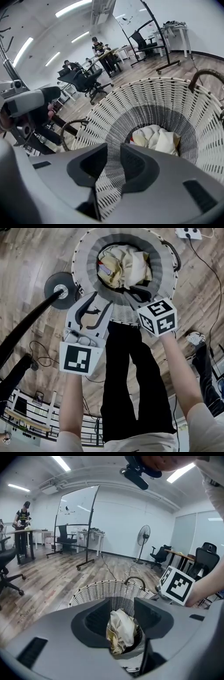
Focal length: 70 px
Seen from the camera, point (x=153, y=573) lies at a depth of one hundred sixty-five centimetres.
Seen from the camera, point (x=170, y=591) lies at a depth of ten centimetres.
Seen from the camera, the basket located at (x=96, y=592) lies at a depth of thirty-seven centimetres.
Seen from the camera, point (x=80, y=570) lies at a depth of one hundred twenty centimetres.
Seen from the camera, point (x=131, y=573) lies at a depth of one hundred forty-one centimetres.
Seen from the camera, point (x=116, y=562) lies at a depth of one hundred ninety-five centimetres.
